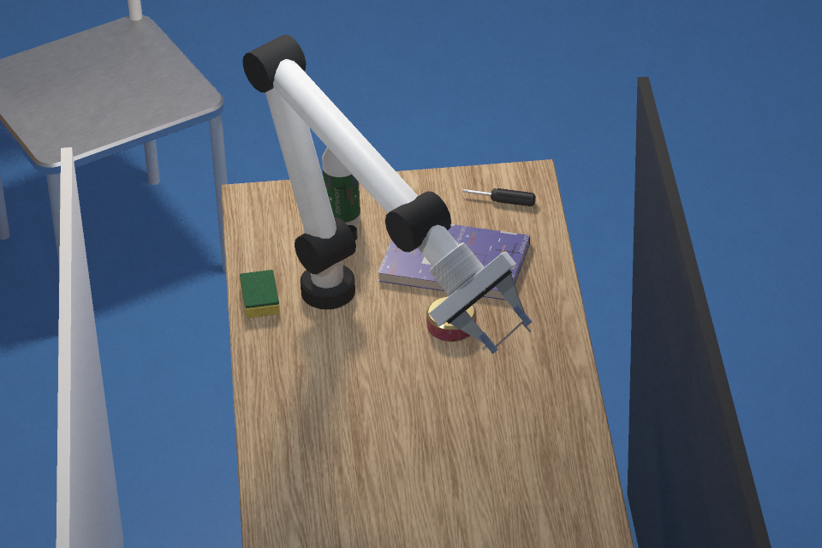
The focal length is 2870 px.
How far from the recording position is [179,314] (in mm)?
6288

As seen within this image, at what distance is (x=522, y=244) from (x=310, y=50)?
2.14m

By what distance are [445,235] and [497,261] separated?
3.72 inches

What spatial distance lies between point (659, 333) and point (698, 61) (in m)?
1.96

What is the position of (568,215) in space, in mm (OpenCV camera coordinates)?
(359, -133, 6517)

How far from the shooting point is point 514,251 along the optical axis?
5004 millimetres

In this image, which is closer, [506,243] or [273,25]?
[506,243]

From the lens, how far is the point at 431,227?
4.53 metres

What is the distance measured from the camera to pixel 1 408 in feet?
19.91

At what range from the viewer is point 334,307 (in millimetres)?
4923

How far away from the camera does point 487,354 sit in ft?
15.84

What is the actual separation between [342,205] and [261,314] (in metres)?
0.28

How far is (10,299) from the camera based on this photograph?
6.35 meters

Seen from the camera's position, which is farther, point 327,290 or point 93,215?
point 93,215

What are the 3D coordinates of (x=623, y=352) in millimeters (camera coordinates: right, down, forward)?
(456, 168, 6147)

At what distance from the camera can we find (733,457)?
14.410 ft
